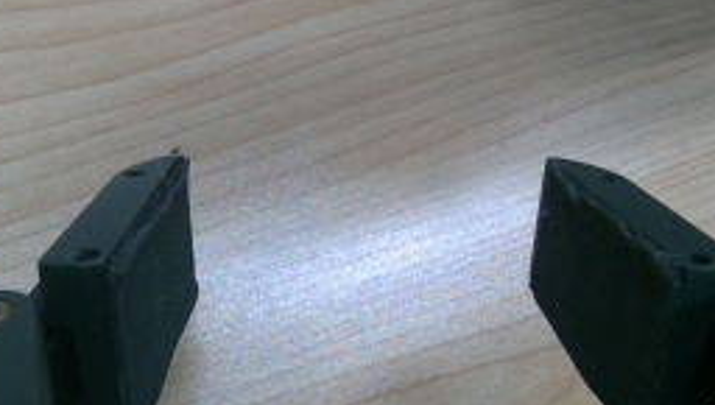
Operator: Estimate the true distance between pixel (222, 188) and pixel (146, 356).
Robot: about 6.1 cm
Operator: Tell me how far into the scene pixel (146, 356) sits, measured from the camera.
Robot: about 7.9 cm
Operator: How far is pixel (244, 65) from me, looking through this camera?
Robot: about 15.3 cm
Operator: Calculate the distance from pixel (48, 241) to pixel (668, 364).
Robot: about 11.1 cm
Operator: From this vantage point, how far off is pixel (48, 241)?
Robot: about 12.0 cm
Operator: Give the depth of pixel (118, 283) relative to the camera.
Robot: about 7.0 cm
